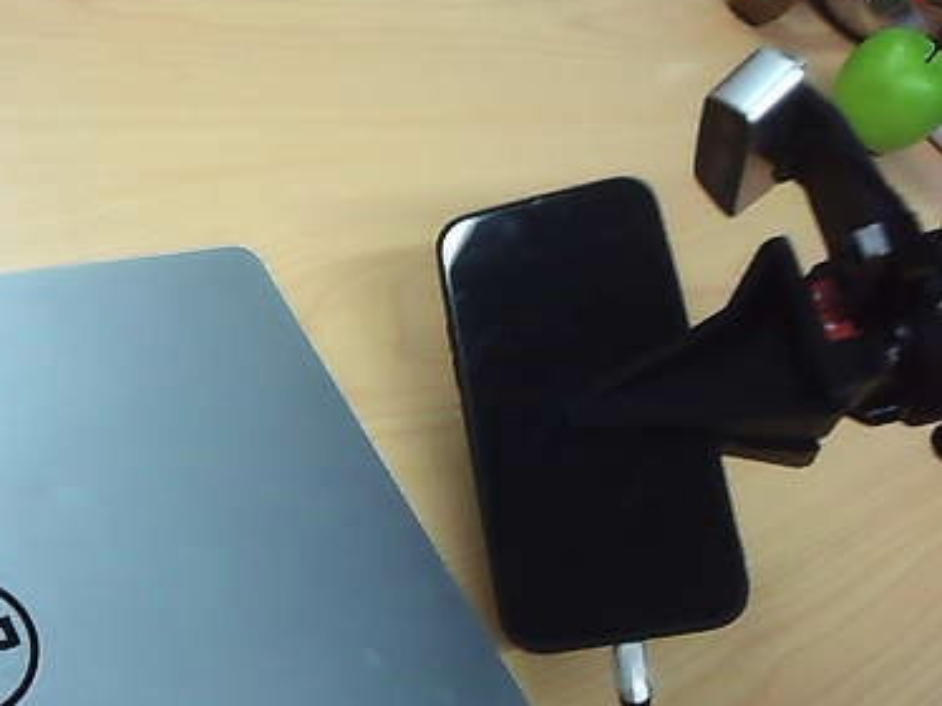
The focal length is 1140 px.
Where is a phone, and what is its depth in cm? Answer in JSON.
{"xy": [610, 525], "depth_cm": 37.7}
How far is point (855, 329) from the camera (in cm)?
35.1
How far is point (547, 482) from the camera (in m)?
0.388
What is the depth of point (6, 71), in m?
0.452
